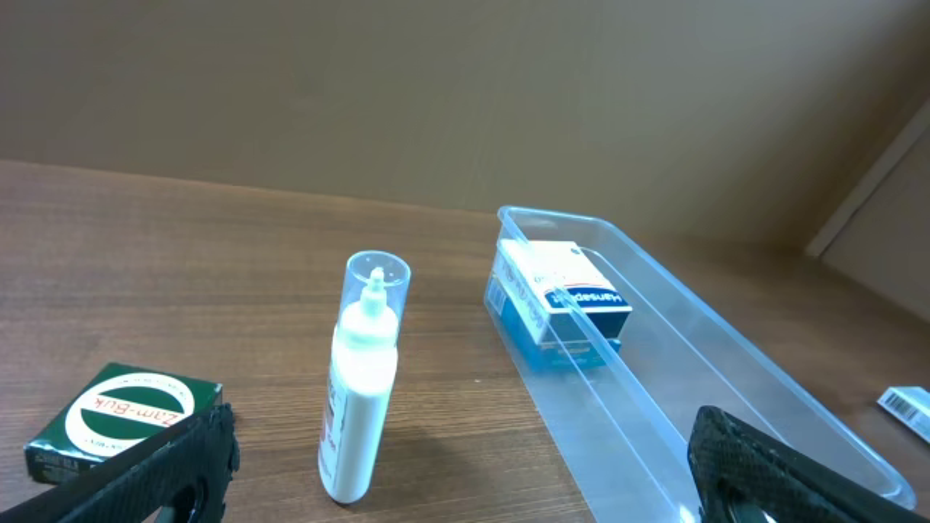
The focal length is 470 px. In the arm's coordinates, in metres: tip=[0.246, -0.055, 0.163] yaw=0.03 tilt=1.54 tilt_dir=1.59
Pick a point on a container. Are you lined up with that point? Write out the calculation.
Container: at (618, 407)
Where the gripper would land, going straight down: below the image
Gap right in the image ≈ 0.118 m
Gap up in the image ≈ 0.132 m
Image right, in the arm's axes = (cos(yaw), sin(yaw)) = (cos(0.03), sin(0.03)) = (1.000, 0.030)
Image up, in the arm's axes = (-sin(yaw), cos(yaw)) = (-0.030, 1.000)
Move = gap right * image right + gap up * image up = 0.118 * (1.000, 0.030) + 0.132 * (-0.030, 1.000) = (0.114, 0.136) m
New position = tip + move = (0.246, -0.055) + (0.114, 0.136) = (0.360, 0.081) m
Length of the move = sqrt(0.114^2 + 0.136^2) = 0.177 m
Lined up (within 0.02 m)? 0.177 >= 0.02, so no
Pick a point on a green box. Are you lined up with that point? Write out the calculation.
Green box: at (134, 400)
Where the gripper would land, going straight down: below the image
Gap right in the image ≈ -0.145 m
Gap up in the image ≈ 0.119 m
Image right, in the arm's axes = (cos(yaw), sin(yaw)) = (cos(0.03), sin(0.03)) = (1.000, 0.030)
Image up, in the arm's axes = (-sin(yaw), cos(yaw)) = (-0.030, 1.000)
Move = gap right * image right + gap up * image up = -0.145 * (1.000, 0.030) + 0.119 * (-0.030, 1.000) = (-0.149, 0.115) m
New position = tip + move = (0.246, -0.055) + (-0.149, 0.115) = (0.097, 0.060) m
Length of the move = sqrt((-0.149)^2 + 0.115^2) = 0.188 m
Lined up (within 0.02 m)? 0.188 >= 0.02, so no
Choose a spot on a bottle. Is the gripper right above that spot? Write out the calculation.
Bottle: at (364, 358)
Where the gripper would land, going straight down: below the image
Gap right in the image ≈ -0.028 m
Gap up in the image ≈ 0.101 m
Image right, in the arm's axes = (cos(yaw), sin(yaw)) = (cos(0.03), sin(0.03)) = (1.000, 0.030)
Image up, in the arm's axes = (-sin(yaw), cos(yaw)) = (-0.030, 1.000)
Move = gap right * image right + gap up * image up = -0.028 * (1.000, 0.030) + 0.101 * (-0.030, 1.000) = (-0.031, 0.100) m
New position = tip + move = (0.246, -0.055) + (-0.031, 0.100) = (0.215, 0.045) m
Length of the move = sqrt((-0.031)^2 + 0.100^2) = 0.105 m
Lined up (within 0.02 m)? 0.105 >= 0.02, so no
